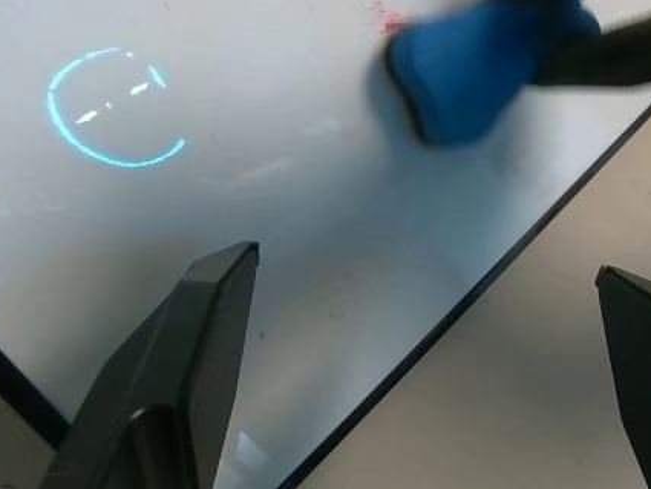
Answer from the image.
Q: Can you tell how far point [334, 57] is from the camera in m? Digits only.
A: 0.178
Q: Can you tell how far the eraser seen at [478, 66] is from the camera in m? Digits only.
A: 0.186
Q: Can you tell how far point [169, 3] is from the camera in m? Digits only.
A: 0.148
Q: Can you tell how far point [648, 34] is from the camera in m? Digits only.
A: 0.170
